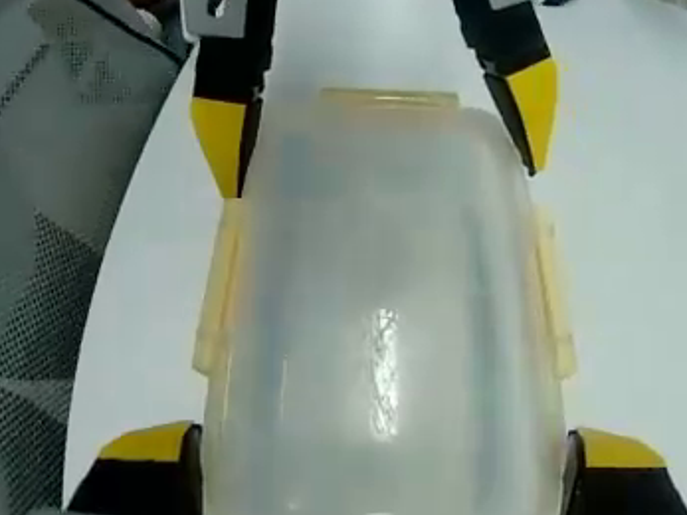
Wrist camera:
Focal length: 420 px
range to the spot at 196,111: 13.9 cm
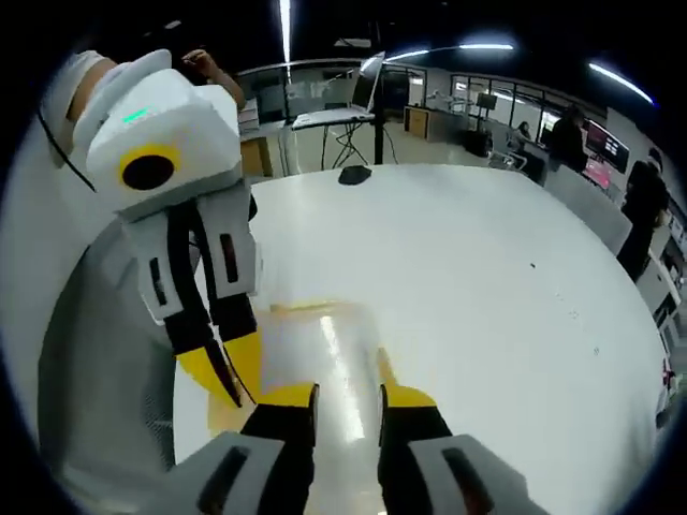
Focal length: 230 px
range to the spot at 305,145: 264.6 cm
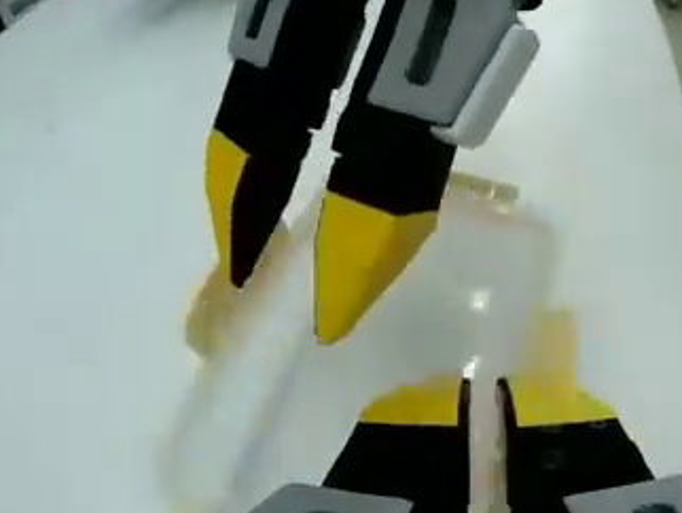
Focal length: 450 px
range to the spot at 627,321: 20.9 cm
